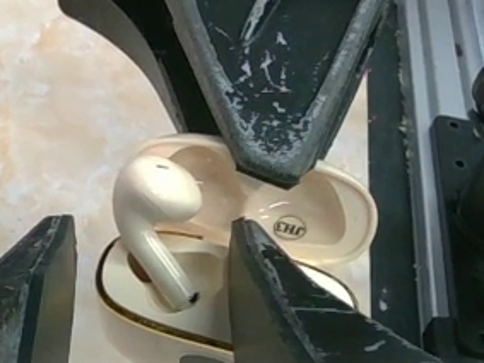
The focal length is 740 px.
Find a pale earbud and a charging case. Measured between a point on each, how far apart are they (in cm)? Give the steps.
Pale earbud: at (156, 187), depth ~ 14.6 cm
Charging case: at (317, 216), depth ~ 15.0 cm
Offset in the image plane ~ 3.3 cm
Depth offset = 15.0 - 14.6 = 0.4 cm
Total distance = sqrt(offset in the image plane**2 + depth offset**2) = sqrt(3.3**2 + 0.4**2) = 3.3 cm
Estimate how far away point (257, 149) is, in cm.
14.3
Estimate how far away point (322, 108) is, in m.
0.149
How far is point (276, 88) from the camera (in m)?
0.152
